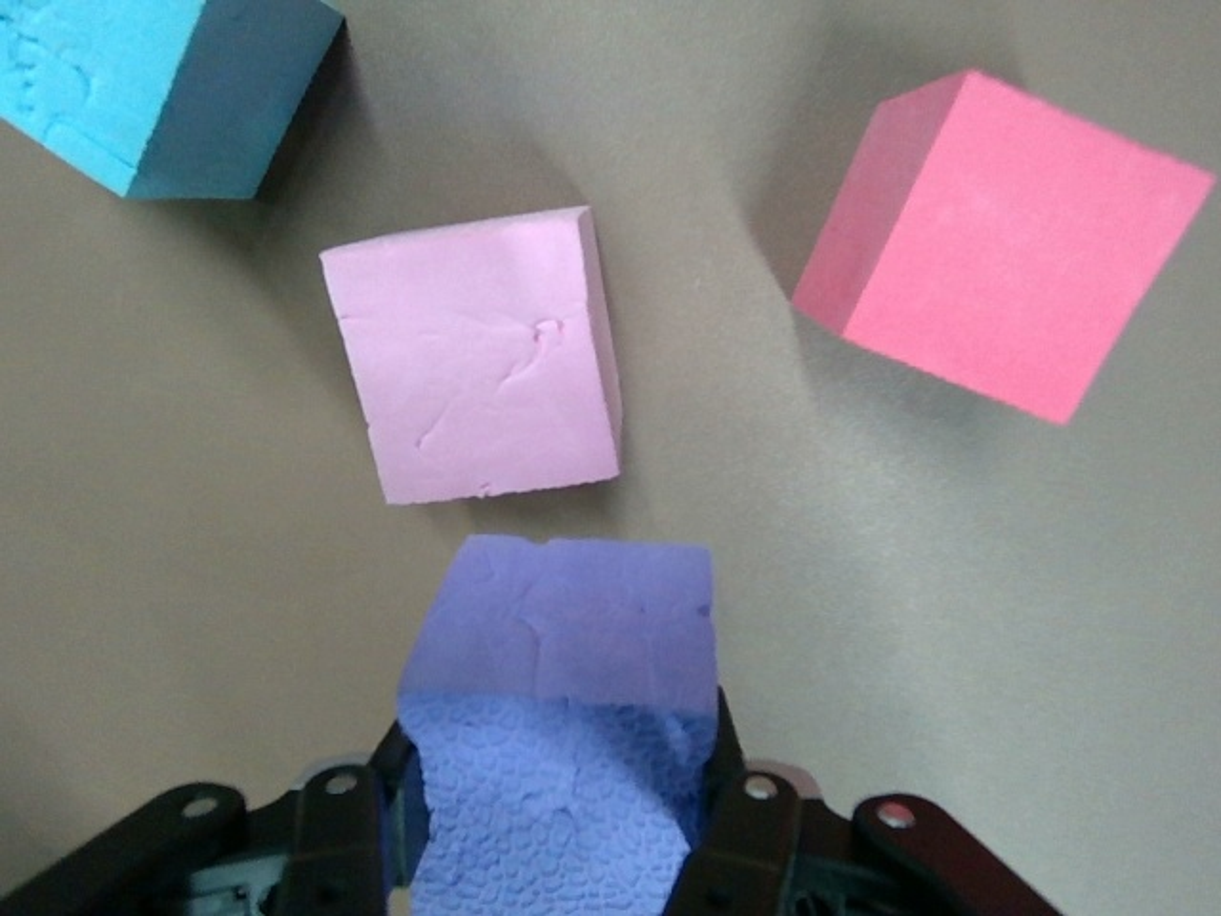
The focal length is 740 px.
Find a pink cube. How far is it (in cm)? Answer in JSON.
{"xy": [998, 233], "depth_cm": 15.9}
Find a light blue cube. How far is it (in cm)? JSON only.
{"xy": [163, 96], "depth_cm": 15.7}
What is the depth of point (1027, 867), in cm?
29.9
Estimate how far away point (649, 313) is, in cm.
22.7
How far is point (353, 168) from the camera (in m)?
0.22
